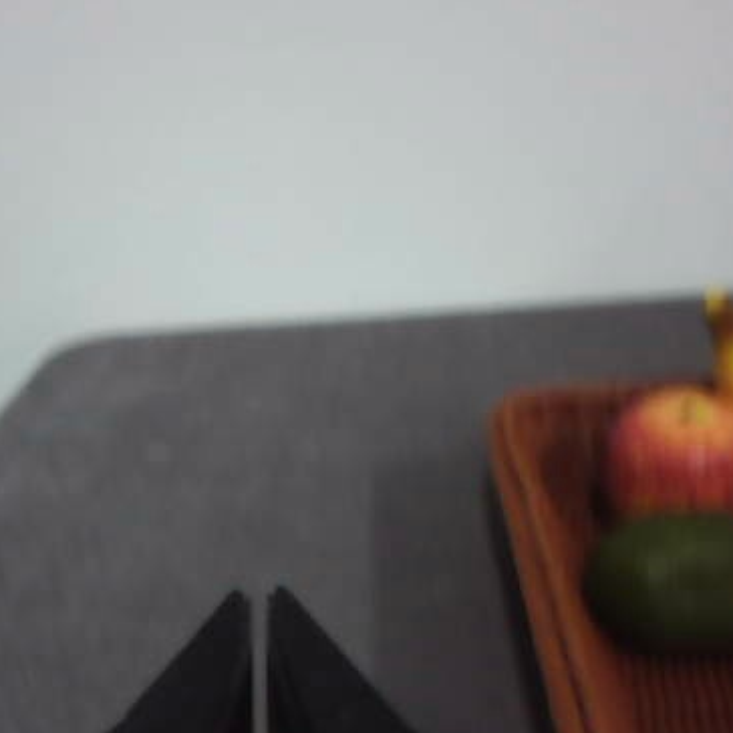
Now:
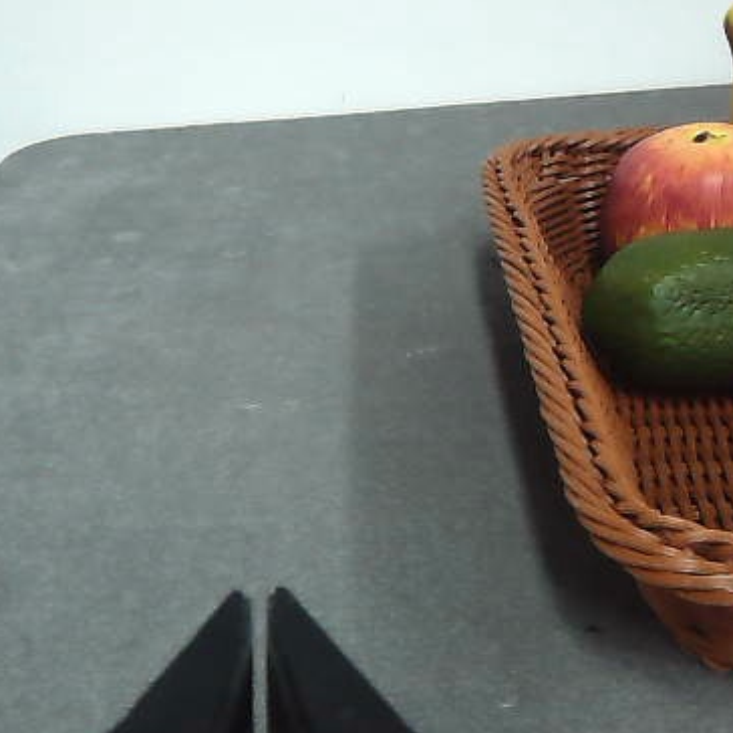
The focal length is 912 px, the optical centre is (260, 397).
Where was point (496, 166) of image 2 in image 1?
[500, 419]
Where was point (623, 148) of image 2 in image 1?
[616, 406]
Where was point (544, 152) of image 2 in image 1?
[544, 405]
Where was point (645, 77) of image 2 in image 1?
[636, 289]
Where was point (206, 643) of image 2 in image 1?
on the gripper
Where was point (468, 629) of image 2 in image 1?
out of view
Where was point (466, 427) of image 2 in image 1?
[481, 681]
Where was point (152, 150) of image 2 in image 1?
[179, 353]
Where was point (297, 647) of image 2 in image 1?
on the gripper
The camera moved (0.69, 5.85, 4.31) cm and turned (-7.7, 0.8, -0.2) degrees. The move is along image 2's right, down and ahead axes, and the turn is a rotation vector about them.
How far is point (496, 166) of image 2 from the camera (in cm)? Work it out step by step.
In image 1: (500, 419)
Lens distortion: small
Without the rotation = (500, 419) rotated by (7.7, -0.8, 0.2) degrees = (488, 297)
Parallax in y = 297 - 166 = 131 px
Pixels from centre = 297 - 397 = -100 px
Depth = (focal length * move down - pixels from centre * move ahead) / parallax = (912 * 5.85 - (-100) * 4.31) / 131 = (5335.2 - (-431)) / 131 = 5766.2 / 131 = 44.0 cm
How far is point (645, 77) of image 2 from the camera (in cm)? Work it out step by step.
In image 1: (636, 289)
Lens distortion: small
Without the rotation = (636, 289) rotated by (7.7, -0.8, 0.2) degrees = (631, 164)
Parallax in y = 164 - 77 = 87 px
Pixels from centre = 164 - 397 = -233 px
Depth = (focal length * move down - pixels from centre * move ahead) / parallax = (912 * 5.85 - (-233) * 4.31) / 87 = (5335.2 - (-1004.23)) / 87 = 6339.43 / 87 = 72.9 cm
